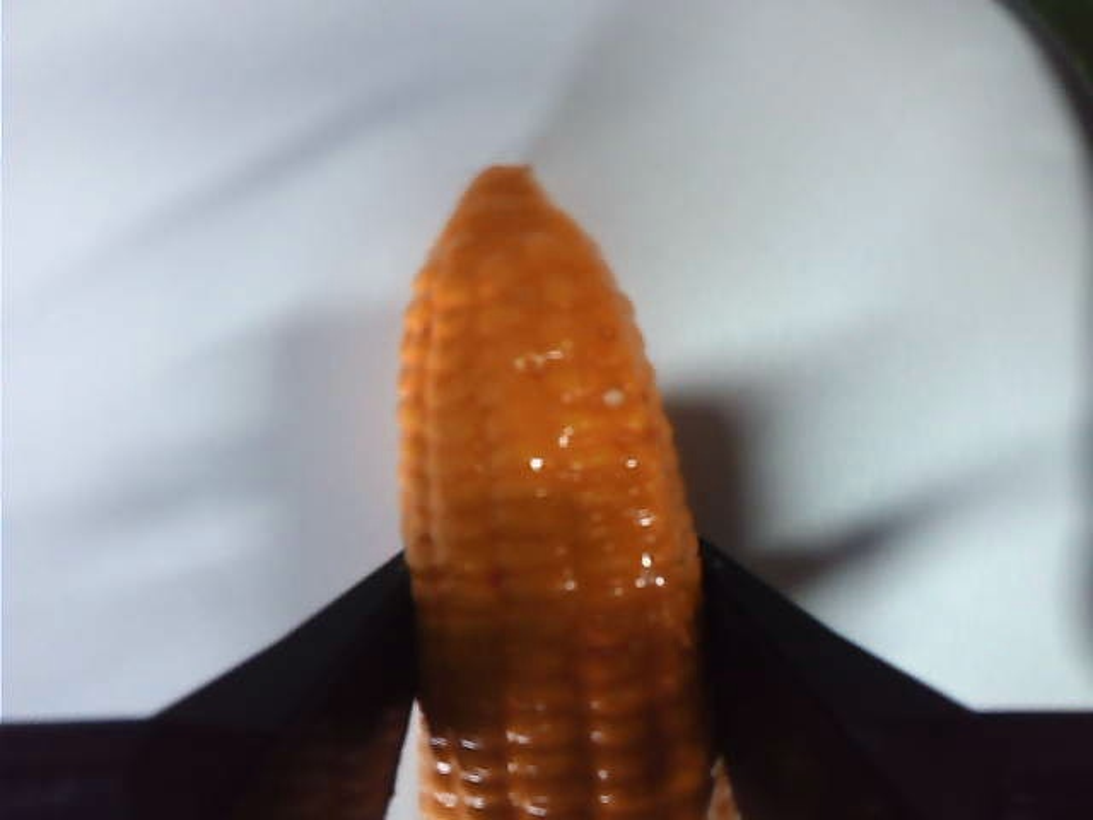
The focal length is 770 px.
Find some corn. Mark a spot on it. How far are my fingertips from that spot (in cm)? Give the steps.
Where the fingertips would meet: at (558, 567), depth ~ 13.3 cm
Corn: at (552, 547), depth ~ 9.8 cm
Forward = object depth - fingertip depth = 9.8 - 13.3 = -3.5 cm
Right of the fingertips ~ -0.1 cm
Down from the fingertips ~ -1.0 cm
Total distance = sqrt(forward**2 + right**2 + down**2) = sqrt((-3.5)**2 + (-0.1)**2 + (-1.0)**2) = 3.6 cm
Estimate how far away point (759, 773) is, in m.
0.10
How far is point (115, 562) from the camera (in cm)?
15.4
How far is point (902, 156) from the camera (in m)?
0.14
